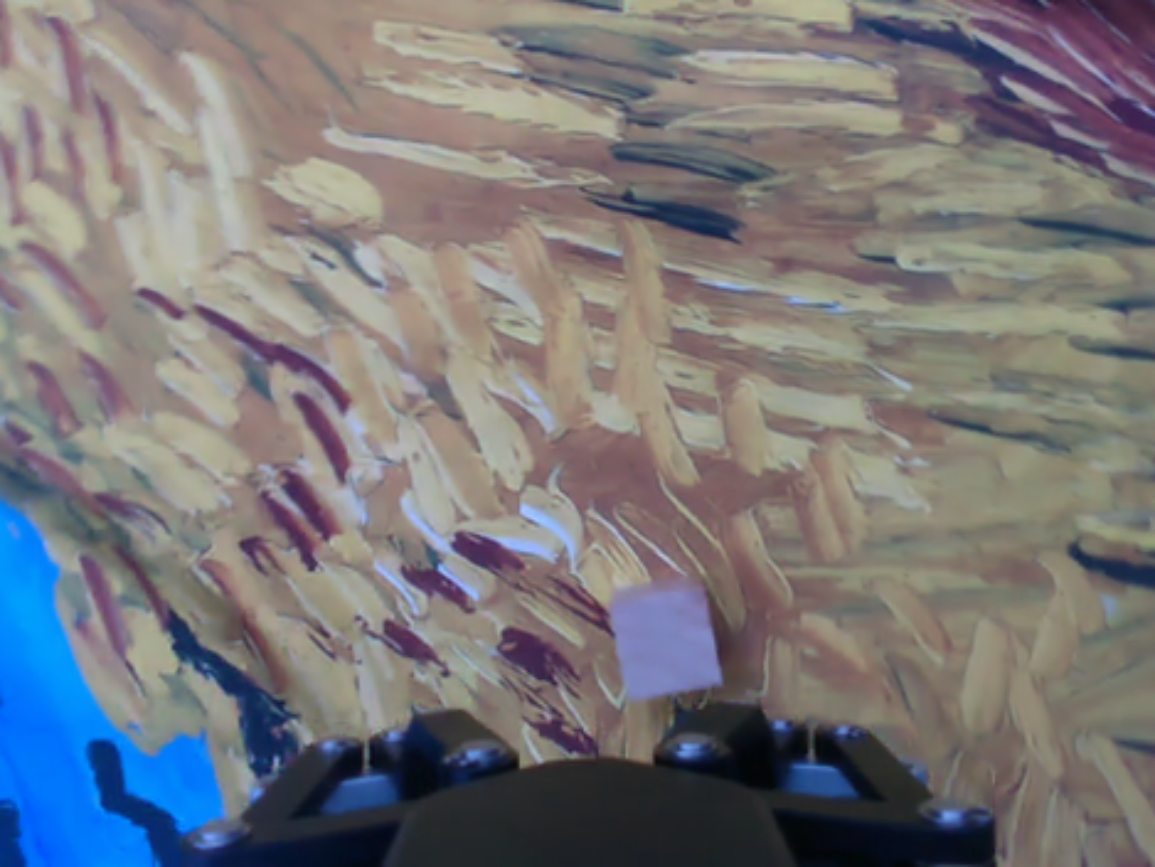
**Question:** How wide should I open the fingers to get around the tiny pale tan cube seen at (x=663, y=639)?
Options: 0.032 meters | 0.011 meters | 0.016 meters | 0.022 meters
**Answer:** 0.032 meters

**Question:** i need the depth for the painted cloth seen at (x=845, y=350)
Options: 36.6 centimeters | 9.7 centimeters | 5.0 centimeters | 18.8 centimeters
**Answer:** 36.6 centimeters

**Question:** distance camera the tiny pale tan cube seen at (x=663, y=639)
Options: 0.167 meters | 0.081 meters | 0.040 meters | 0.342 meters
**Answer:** 0.342 meters

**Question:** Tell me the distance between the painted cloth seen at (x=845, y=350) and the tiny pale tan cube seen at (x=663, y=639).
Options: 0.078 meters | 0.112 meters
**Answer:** 0.112 meters

